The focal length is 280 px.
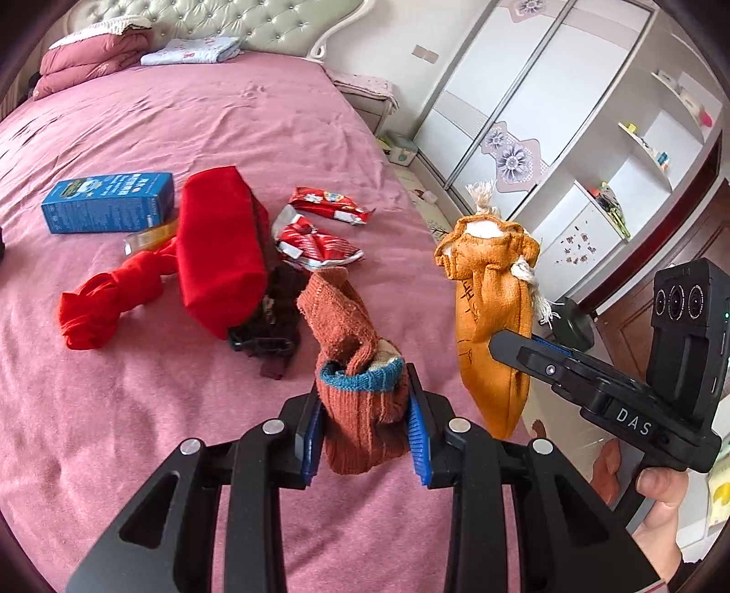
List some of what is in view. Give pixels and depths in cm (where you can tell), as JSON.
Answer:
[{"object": "rust-brown knitted sock", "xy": [361, 388], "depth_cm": 8.3}, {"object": "folded red cloth", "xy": [219, 247], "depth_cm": 18.2}, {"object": "small yellowish box", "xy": [146, 237], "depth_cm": 18.1}, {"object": "blue carton", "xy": [110, 203]}, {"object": "knotted red garment", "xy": [105, 297]}, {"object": "pink bedspread", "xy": [137, 411], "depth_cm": 13.2}]

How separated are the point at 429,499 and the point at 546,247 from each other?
4.937 ft

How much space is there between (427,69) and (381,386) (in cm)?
227.4

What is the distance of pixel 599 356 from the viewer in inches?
65.85

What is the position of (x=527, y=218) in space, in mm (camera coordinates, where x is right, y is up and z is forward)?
(833, 449, 1229)

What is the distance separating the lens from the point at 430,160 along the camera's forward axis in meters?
1.769

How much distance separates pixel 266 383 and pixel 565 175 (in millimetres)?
1484

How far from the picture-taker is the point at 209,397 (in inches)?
6.39

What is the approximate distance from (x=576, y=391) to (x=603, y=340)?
8.909 ft

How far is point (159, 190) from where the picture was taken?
0.192 meters

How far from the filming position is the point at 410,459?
0.627 ft

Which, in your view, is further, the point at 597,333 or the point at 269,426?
the point at 597,333

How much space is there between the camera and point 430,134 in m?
1.734

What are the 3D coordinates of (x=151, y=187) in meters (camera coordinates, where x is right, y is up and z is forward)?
(-0.203, 0.111, 0.190)

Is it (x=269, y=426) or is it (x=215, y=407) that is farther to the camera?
(x=215, y=407)

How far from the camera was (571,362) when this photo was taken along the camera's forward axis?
0.352ft

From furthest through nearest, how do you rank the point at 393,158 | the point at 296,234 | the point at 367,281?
the point at 393,158 > the point at 367,281 > the point at 296,234

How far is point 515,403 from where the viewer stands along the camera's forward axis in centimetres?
14.3
